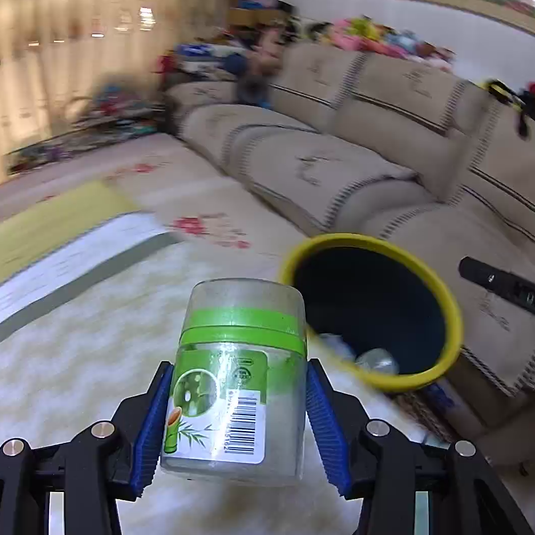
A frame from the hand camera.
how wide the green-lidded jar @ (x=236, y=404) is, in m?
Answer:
0.042
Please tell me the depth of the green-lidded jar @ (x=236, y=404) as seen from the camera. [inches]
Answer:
3.3
